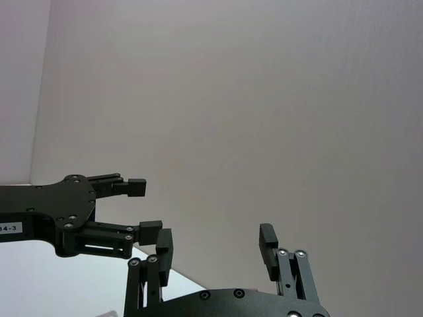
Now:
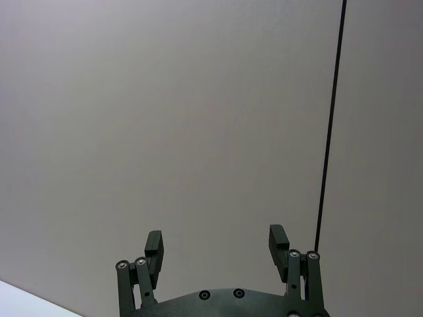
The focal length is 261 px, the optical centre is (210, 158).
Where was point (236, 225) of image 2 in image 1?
[407, 191]
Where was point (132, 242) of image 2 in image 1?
[251, 200]
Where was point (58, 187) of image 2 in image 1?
[168, 135]
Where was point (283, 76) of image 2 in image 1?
out of view
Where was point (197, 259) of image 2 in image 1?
[339, 229]
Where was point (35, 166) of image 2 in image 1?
[144, 113]
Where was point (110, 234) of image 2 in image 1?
[223, 189]
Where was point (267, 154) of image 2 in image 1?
out of view
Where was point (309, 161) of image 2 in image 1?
out of view
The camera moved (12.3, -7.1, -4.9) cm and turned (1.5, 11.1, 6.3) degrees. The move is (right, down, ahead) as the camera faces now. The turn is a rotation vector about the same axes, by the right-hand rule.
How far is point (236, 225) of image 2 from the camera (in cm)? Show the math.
In image 1: (407, 191)
Lens distortion: small
Corrected for the turn = (407, 191) rotated by (-1.5, -11.1, -6.3) degrees = (340, 177)
Shift in x = 340 - 236 = 104 px
Pixels from centre = 340 - 210 = 130 px
Depth = (focal length · move right - pixels from centre · move ahead) / shift = (261 · 12.3 - 130 · (-4.9)) / 104 = (3210.3 - (-637)) / 104 = 3847.3 / 104 = 37.0 cm
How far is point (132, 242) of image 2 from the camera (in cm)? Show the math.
In image 1: (251, 200)
Lens distortion: small
Corrected for the turn = (251, 200) rotated by (-1.5, -11.1, -6.3) degrees = (205, 204)
Shift in x = 205 - 132 = 73 px
Pixels from centre = 205 - 210 = -5 px
Depth = (focal length · move right - pixels from centre · move ahead) / shift = (261 · 12.3 - (-5) · (-4.9)) / 73 = (3210.3 - 24.5) / 73 = 3185.8 / 73 = 43.6 cm
